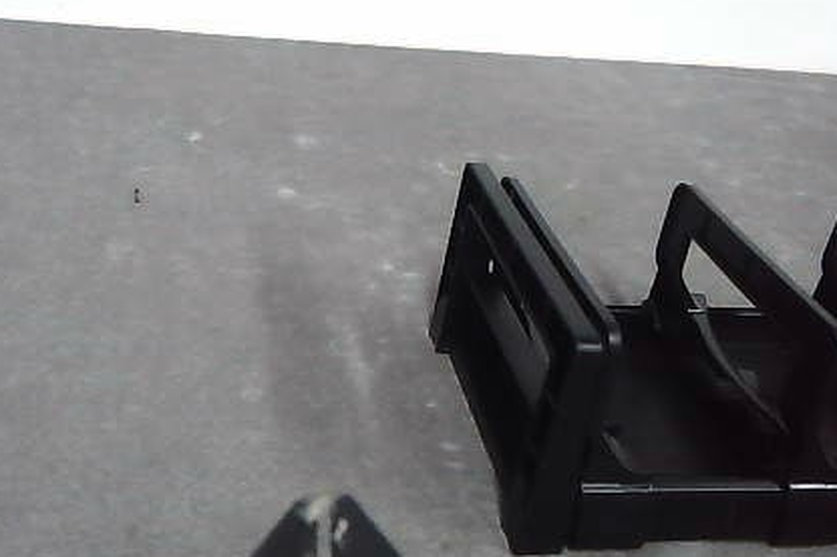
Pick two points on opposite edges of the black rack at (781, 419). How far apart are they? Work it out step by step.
True span ≈ 12.8 cm
Edge pixels: (692, 188), (692, 537)
Apparent span = 537 − 188 = 349 px
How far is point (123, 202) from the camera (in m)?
0.45
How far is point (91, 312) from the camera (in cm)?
37.0
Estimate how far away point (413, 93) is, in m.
0.63
